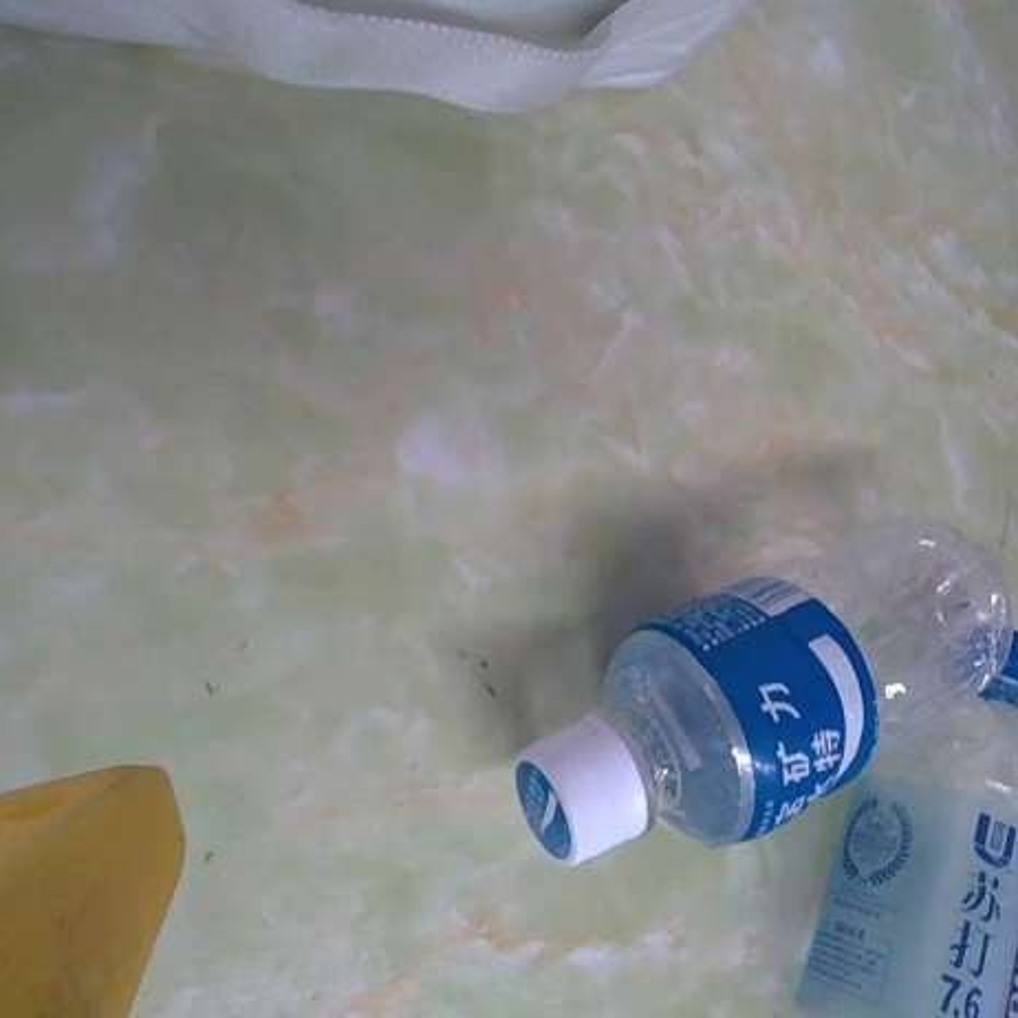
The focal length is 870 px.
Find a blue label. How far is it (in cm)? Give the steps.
Location: (781, 655)
Endpoints: (730, 589), (825, 795)
Size in pixels = √((825 − 730)² + (795 − 589)²) = 227 px
True size ≈ 5.7 cm
Depth = focal length × true size ÷ size in pixels = 870 × 5.7 ÷ 227 = 21.8 cm
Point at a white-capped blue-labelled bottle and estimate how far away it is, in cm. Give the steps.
Location: (752, 699)
Endpoints: (713, 595), (814, 798)
Size in pixels = √((814 − 713)² + (798 − 595)²) = 227 px
True size ≈ 5.7 cm
Depth = focal length × true size ÷ size in pixels = 870 × 5.7 ÷ 227 = 21.8 cm
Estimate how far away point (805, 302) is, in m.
0.328
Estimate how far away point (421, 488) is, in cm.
23.8
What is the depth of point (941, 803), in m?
0.265
